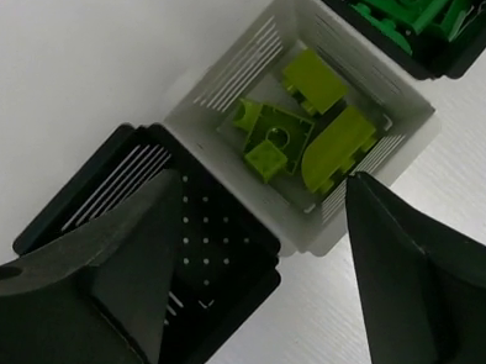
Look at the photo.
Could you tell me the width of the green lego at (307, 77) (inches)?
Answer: Approx. 0.8 in
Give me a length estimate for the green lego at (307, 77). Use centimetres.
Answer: Approx. 3.2 cm
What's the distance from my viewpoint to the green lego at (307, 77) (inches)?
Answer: Approx. 10.1 in
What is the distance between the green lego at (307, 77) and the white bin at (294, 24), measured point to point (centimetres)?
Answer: Approx. 3.1 cm
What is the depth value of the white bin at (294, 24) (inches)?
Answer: Approx. 9.5 in
